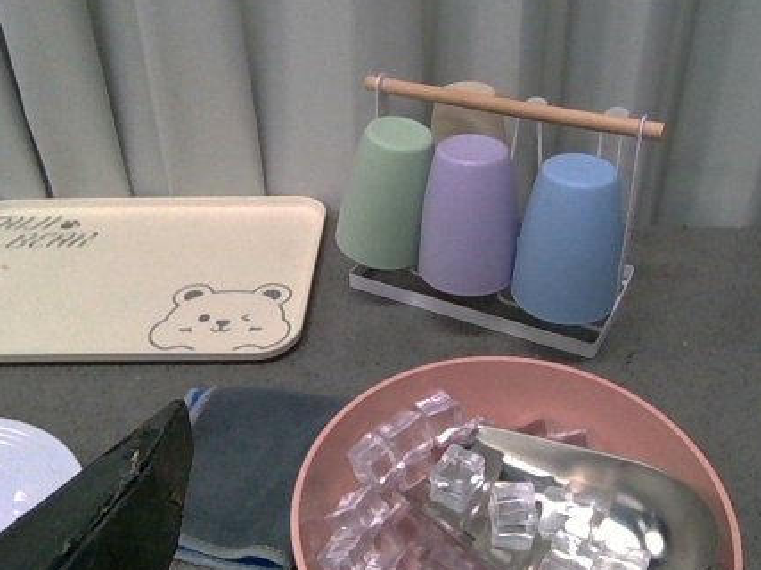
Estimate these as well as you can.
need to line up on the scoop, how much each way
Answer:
100 mm to the right, then 184 mm down.
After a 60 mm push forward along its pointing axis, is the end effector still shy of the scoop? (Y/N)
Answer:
Y.
